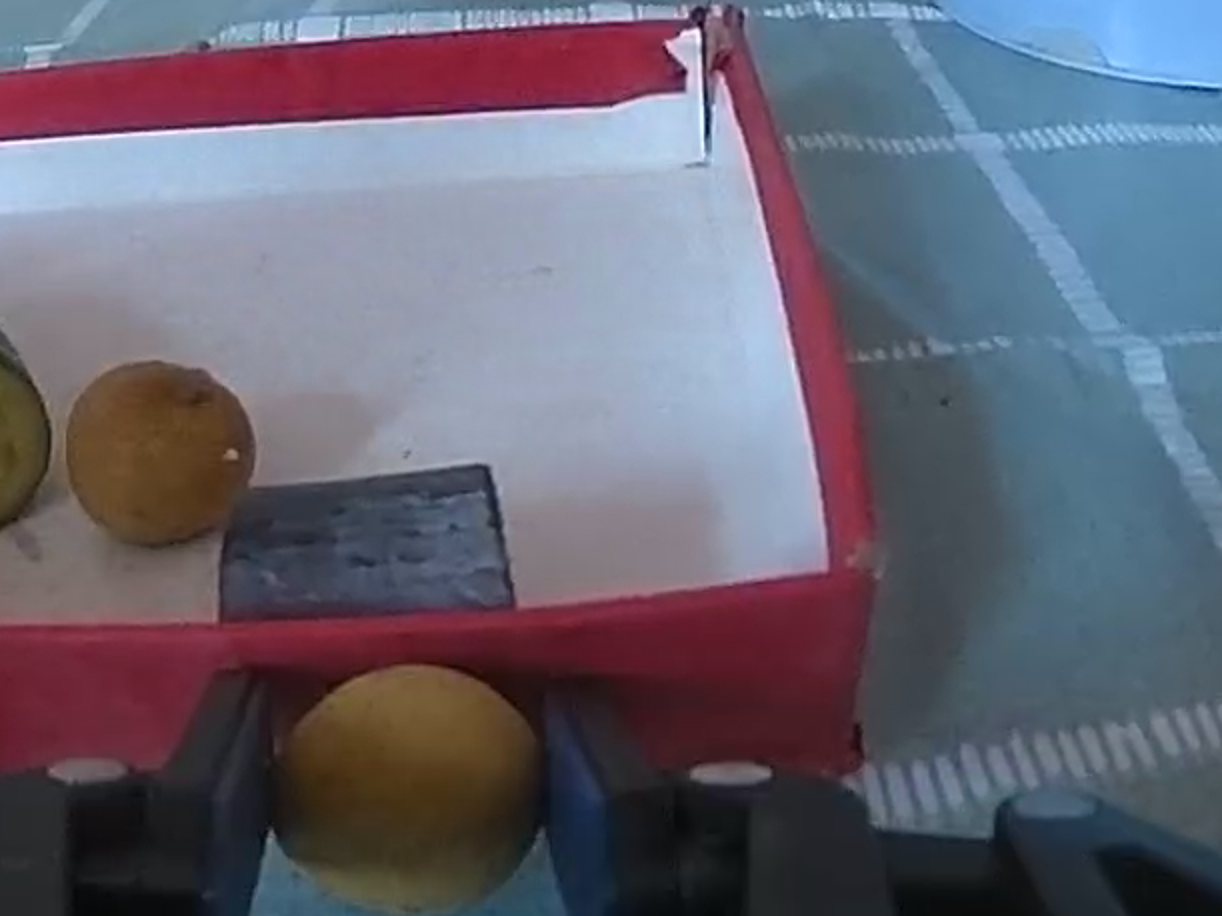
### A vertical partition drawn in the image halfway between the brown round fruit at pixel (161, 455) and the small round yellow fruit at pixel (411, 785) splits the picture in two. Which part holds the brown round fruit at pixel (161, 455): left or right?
Left.

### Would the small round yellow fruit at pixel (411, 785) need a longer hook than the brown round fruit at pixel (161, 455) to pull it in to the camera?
No.

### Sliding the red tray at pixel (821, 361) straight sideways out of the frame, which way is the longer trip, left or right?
Left.

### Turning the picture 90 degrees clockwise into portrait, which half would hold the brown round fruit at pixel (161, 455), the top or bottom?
Top.

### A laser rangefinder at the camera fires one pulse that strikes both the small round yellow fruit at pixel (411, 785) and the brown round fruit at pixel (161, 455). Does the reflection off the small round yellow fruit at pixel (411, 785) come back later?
No.

